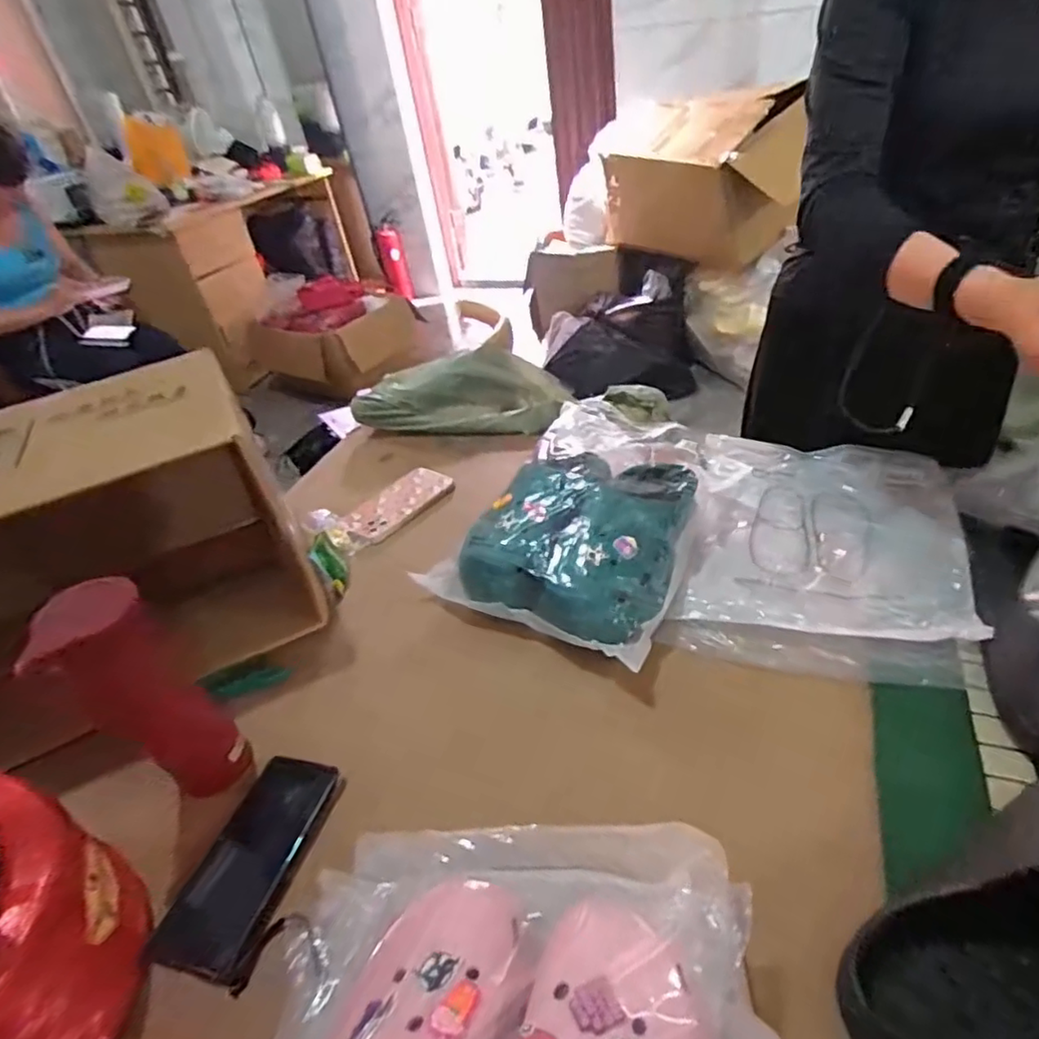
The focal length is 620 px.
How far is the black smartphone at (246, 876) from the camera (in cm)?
50.5
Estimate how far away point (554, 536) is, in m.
0.678
